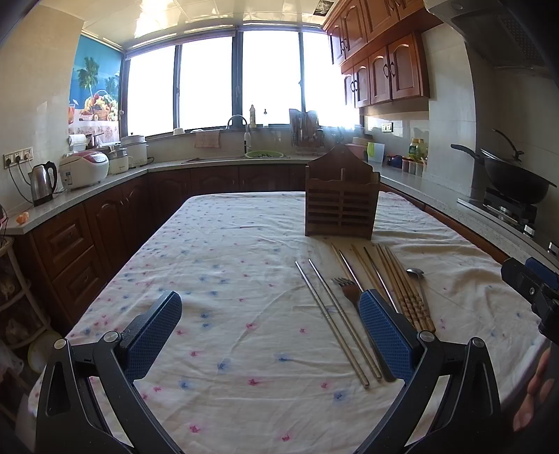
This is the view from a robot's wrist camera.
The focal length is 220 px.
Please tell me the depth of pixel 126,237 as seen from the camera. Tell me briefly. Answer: Maybe 1163 mm.
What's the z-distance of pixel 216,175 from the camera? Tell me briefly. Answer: Estimated at 1458 mm.
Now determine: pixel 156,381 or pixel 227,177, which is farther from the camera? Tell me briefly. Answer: Pixel 227,177, by depth.
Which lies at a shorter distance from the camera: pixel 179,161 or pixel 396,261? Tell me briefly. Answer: The nearer one is pixel 396,261.
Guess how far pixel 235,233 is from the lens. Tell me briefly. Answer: 446 mm from the camera.
